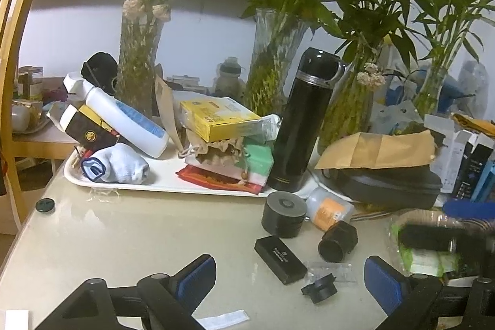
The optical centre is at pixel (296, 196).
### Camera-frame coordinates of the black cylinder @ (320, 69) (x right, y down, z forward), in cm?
4.4, -18.1, 40.4

